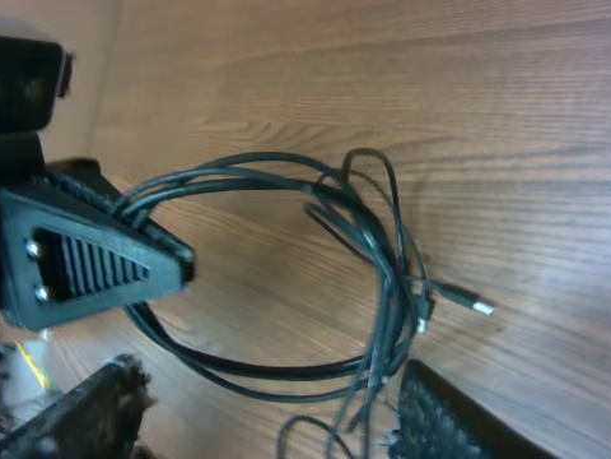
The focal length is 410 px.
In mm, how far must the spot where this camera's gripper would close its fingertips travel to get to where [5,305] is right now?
150

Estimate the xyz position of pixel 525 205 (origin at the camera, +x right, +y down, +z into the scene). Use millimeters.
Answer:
(167, -18, 327)

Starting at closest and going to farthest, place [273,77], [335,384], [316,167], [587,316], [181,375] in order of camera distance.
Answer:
[587,316], [335,384], [316,167], [273,77], [181,375]

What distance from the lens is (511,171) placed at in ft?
1.10

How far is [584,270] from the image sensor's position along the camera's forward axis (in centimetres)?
29.9

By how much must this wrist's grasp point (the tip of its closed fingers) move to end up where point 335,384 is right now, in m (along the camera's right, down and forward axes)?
(0.035, 0.116, 0.311)

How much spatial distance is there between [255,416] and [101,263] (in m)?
0.36

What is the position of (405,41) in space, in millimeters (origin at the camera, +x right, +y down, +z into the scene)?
(97, -183, 408)

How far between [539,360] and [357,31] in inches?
13.96

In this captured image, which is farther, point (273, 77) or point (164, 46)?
point (164, 46)

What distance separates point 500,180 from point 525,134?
3.9 cm

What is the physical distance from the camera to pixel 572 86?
0.32 m

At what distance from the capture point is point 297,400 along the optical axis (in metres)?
0.42

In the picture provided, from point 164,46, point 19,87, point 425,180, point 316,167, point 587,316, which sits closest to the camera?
point 19,87

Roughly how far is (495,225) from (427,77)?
0.15m

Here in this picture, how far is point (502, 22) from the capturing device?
0.35m

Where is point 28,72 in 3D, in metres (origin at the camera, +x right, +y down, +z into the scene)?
(-0.112, -0.064, 0.158)

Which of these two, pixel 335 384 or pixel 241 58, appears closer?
pixel 335 384

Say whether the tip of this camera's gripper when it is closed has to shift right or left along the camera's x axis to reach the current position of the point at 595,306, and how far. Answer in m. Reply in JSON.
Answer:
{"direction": "right", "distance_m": 0.203}

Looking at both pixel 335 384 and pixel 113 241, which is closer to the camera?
pixel 113 241

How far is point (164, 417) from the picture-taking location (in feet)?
1.84

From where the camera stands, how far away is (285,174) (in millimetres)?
480

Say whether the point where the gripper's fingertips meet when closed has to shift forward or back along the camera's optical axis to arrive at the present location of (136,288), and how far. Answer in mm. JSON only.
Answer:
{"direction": "forward", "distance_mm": 69}

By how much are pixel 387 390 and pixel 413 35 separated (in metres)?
0.33

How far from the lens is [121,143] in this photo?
2.421 feet

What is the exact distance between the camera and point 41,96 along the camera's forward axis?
16.8cm

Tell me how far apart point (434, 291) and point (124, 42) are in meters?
0.76
